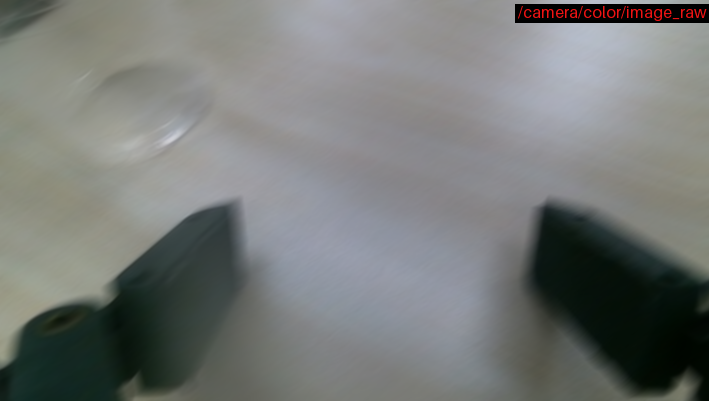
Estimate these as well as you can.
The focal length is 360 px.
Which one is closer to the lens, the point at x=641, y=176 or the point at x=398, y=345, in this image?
point at x=398, y=345
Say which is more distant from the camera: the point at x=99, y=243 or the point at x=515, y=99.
point at x=515, y=99
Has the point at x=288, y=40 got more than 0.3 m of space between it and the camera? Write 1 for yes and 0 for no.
0
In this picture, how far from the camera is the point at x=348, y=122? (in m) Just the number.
0.129
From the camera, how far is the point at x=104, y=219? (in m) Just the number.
0.111
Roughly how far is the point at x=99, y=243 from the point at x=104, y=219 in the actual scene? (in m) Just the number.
0.008
